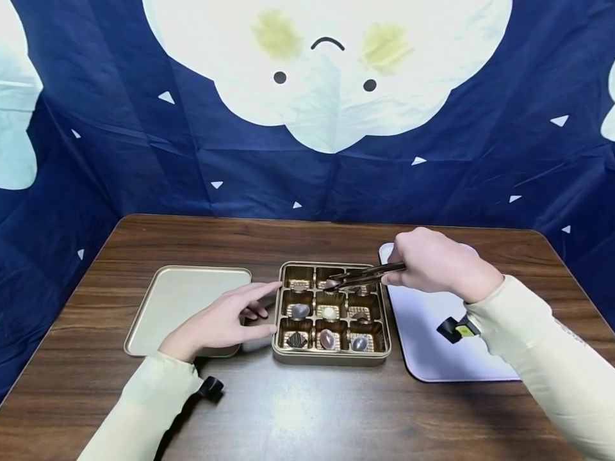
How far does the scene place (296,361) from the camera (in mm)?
497

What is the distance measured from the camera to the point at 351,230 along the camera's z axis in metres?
0.719

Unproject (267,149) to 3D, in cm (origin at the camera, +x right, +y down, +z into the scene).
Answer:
(-7.4, -16.5, 55.6)

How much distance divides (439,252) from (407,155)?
0.268 meters

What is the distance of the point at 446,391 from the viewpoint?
1.563 ft

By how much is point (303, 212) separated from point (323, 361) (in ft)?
1.158

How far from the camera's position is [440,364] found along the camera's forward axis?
0.499 meters

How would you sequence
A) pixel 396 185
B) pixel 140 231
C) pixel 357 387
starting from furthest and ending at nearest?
pixel 140 231 → pixel 396 185 → pixel 357 387

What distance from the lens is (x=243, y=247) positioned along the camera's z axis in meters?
0.662

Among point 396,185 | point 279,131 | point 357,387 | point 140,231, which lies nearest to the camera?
point 357,387

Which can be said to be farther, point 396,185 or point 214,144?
point 396,185

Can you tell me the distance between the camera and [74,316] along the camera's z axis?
54.0 cm

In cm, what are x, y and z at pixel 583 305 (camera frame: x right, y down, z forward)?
(54.7, 16.3, 58.9)

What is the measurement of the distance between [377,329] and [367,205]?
0.292 metres

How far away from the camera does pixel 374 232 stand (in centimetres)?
72.4

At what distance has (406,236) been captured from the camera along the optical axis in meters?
0.384

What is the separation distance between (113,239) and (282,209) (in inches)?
14.72

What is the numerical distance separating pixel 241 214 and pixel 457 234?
0.516 meters

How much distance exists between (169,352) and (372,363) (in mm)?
311

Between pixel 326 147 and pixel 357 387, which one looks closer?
pixel 357 387

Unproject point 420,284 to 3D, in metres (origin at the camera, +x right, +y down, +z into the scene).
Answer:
(0.138, 0.073, 0.363)

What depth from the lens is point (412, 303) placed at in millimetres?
570
